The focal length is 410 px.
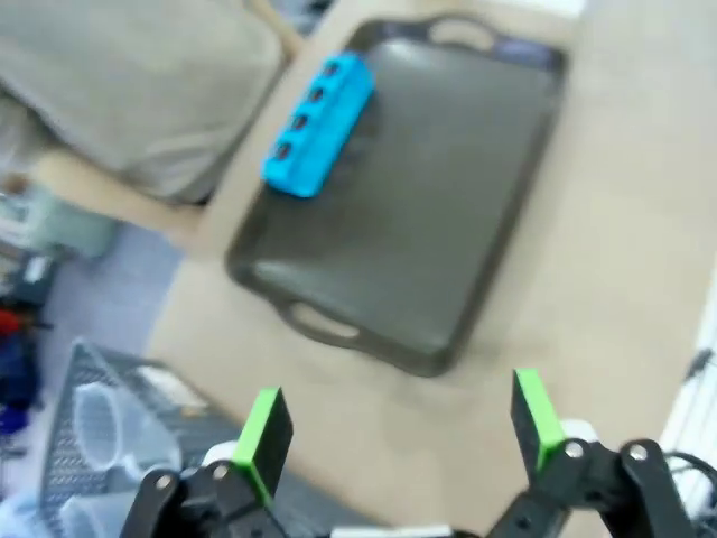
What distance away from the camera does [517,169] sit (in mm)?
387

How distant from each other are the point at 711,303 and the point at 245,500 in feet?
1.883

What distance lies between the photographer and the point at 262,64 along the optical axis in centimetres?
56.5

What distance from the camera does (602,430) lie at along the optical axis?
1.011ft

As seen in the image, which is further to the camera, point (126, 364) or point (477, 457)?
point (126, 364)

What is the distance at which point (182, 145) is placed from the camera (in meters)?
0.530

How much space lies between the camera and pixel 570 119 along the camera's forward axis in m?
0.382

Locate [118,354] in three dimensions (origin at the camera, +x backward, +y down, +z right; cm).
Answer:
(-41.1, 9.2, -28.6)

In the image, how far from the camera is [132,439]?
35.8 centimetres

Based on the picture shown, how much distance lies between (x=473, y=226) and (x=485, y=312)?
85 millimetres

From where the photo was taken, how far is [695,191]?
1.040 feet

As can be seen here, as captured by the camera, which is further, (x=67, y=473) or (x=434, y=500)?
(x=67, y=473)

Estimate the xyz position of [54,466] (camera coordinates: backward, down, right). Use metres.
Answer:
(-0.384, 0.253, -0.409)

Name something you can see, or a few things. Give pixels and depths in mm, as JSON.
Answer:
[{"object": "dark brown tray", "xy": [449, 214], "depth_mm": 402}]

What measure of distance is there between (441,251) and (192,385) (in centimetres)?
34.0

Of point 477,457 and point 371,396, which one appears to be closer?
point 477,457

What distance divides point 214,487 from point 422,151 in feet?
1.319

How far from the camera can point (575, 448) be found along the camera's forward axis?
0.086 meters
